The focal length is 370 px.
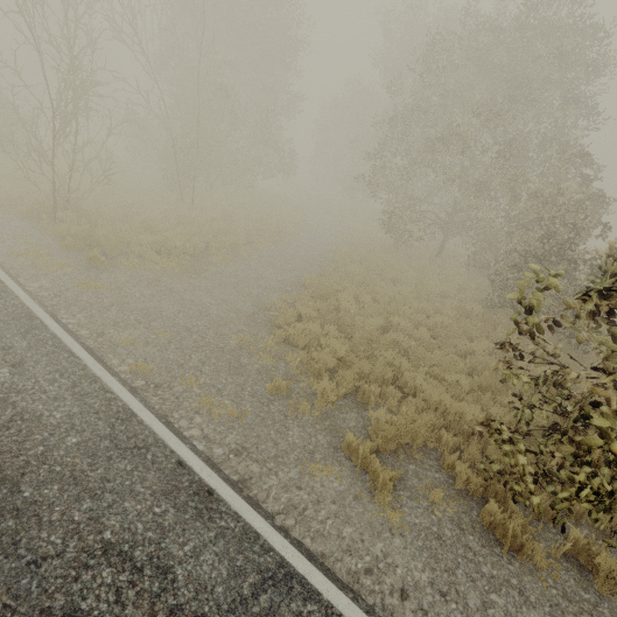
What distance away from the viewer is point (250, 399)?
6683mm

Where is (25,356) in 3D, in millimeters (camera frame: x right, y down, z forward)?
(-4476, 729, 6255)

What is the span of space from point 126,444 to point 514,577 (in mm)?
5091

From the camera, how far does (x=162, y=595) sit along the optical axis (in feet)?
12.0

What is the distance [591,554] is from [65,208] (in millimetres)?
16493

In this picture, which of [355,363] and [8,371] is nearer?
[8,371]

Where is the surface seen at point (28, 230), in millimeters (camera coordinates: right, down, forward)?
(-8638, -2467, 11922)

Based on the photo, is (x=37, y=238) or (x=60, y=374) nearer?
(x=60, y=374)

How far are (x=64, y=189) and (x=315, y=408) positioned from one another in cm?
1249

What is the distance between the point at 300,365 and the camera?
7.90 meters

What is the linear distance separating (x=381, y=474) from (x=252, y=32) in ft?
83.2

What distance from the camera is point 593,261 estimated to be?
10.3 metres

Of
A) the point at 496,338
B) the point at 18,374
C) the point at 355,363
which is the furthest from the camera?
the point at 496,338

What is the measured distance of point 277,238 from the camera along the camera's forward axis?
1743 centimetres

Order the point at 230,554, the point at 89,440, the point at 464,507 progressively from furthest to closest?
the point at 464,507 > the point at 89,440 > the point at 230,554

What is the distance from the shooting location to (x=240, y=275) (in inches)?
498

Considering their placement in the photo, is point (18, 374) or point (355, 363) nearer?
point (18, 374)

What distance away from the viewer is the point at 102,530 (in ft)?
13.3

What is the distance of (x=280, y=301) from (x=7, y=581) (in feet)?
27.7

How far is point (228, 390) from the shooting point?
22.3 ft

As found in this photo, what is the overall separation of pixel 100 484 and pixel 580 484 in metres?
4.90

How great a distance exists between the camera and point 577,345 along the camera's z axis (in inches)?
435

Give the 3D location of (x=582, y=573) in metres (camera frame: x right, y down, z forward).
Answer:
(3.52, 3.38, 4.85)
